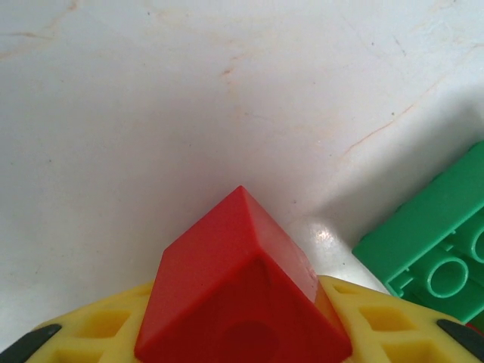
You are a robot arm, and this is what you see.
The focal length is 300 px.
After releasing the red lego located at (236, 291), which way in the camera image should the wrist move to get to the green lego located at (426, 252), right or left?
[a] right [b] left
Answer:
[a] right
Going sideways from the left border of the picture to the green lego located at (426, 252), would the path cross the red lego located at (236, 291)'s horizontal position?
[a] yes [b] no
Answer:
[a] yes
